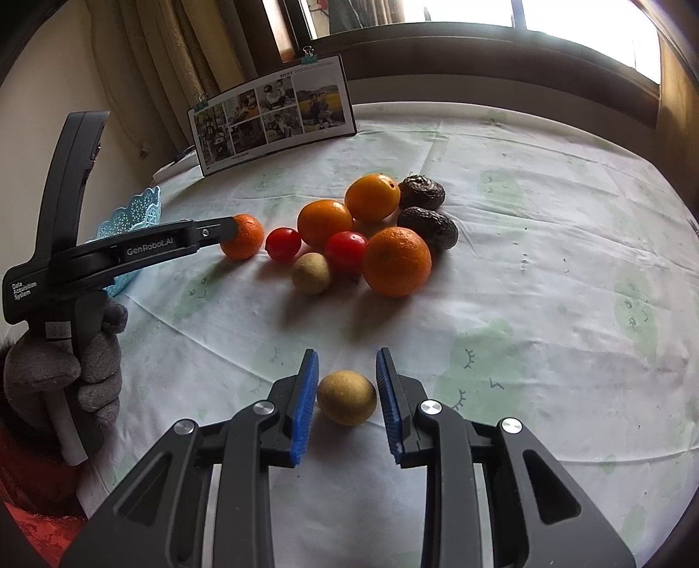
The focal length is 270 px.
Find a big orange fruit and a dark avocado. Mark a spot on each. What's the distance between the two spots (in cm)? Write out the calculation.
Big orange fruit: pixel (396, 265), depth ≈ 13.8 cm
Dark avocado: pixel (435, 227), depth ≈ 15.0 cm
Difference in the image plane ≈ 3.6 cm
Depth difference = 15.0 − 13.8 = 1.2 cm
Straight-line distance = √(difference in the image plane² + depth difference²) = √(3.6² + 1.2²) = 3.8 cm
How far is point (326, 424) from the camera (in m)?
0.118
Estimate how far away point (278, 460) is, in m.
0.061
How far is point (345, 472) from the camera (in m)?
0.101
